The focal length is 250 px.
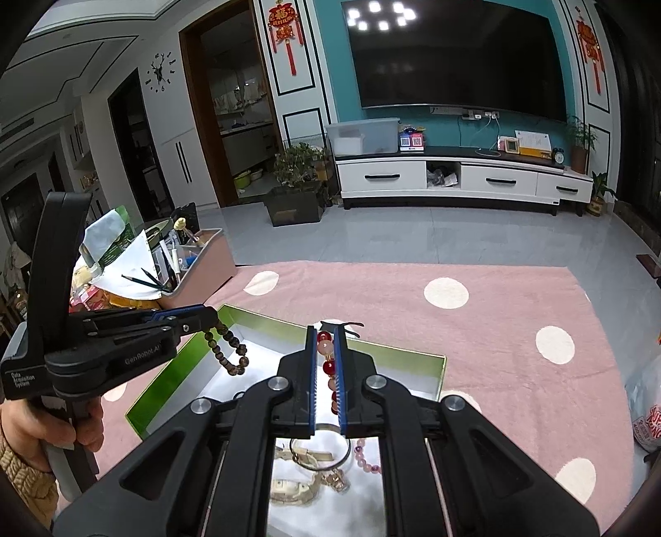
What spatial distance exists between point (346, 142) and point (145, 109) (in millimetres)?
2521

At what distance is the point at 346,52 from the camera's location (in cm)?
135.5

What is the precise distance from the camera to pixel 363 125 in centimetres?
143.8

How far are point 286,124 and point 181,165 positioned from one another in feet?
4.580

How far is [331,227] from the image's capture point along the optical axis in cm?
164.5

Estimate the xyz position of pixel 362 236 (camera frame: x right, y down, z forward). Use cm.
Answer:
(21.3, -19.2, 149.7)

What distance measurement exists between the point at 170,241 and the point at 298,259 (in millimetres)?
927

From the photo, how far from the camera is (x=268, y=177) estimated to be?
330.0 cm

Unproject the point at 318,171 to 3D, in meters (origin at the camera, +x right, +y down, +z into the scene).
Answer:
(-0.066, -0.732, 1.824)

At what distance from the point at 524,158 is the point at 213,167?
2.773 metres

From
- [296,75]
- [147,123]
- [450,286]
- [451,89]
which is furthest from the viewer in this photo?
[147,123]

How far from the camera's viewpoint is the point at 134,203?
2.857 meters

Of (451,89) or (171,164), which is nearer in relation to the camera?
(451,89)

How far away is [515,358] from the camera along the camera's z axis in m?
0.239

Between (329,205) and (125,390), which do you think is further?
(329,205)

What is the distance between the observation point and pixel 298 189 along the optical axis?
1.717 m

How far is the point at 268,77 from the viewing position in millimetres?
1596
